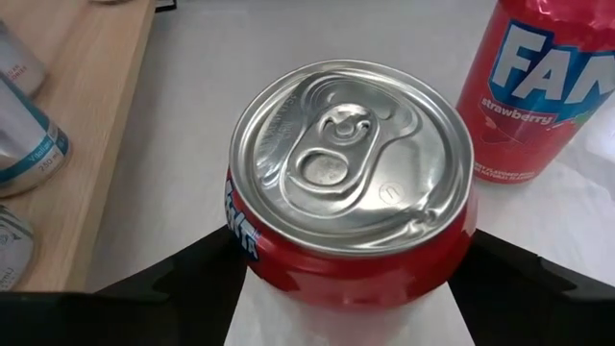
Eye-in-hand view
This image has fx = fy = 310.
After rotating this photo by 360 degrees, is the silver-topped can located at (35, 144) to the left or right of the red can located at (351, 205)?
Answer: left
Measuring how far the silver-topped can located at (35, 144) is from the red can located at (351, 205), with the tape's end hooked on the red can located at (351, 205), which way does the tape run across the photo: left or right?
Answer: left
Is `depth(the red can located at (351, 205)) - depth(the silver-topped can located at (35, 144))` negative or positive?
Answer: negative
